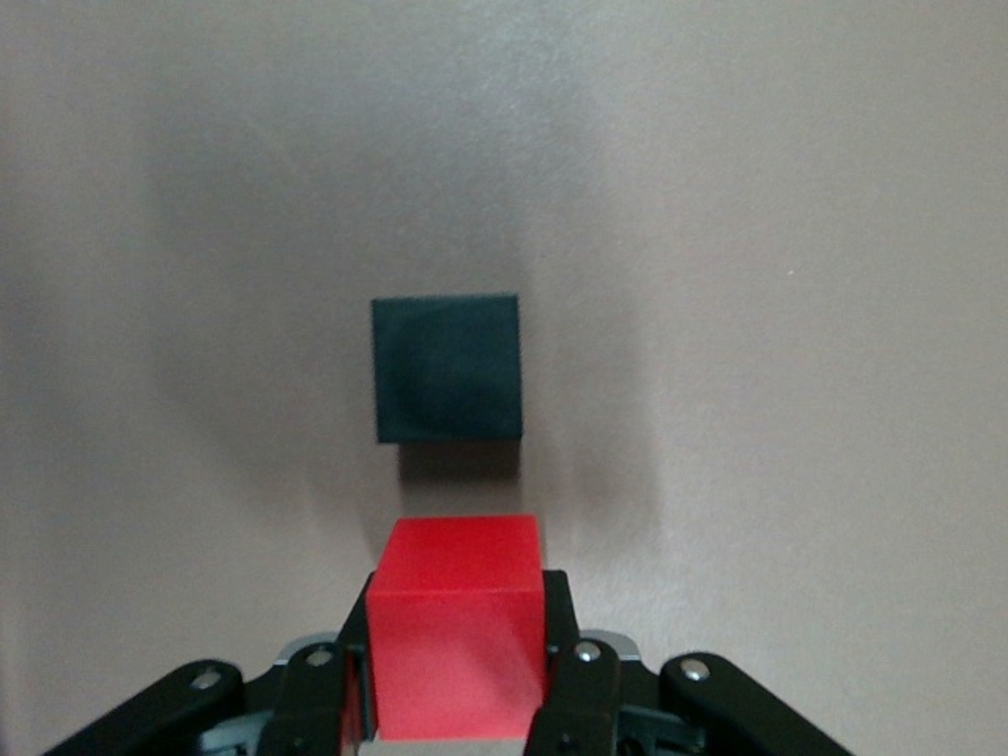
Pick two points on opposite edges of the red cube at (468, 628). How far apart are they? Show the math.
True size ~ 3.5 cm
Edges: (369, 631), (546, 626)
Size in the image = sqrt((546 - 369)**2 + (631 - 626)**2) = 177 px
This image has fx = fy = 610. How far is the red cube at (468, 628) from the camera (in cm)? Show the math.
Depth = focal length * true size / size in the image = 610 * 3.5 / 177 = 12.1 cm
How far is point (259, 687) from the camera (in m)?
0.115
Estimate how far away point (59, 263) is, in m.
0.182
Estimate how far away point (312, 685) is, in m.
0.105
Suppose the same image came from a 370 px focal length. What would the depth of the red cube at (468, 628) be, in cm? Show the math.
Depth = focal length * true size / size in the image = 370 * 3.5 / 177 = 7.3 cm
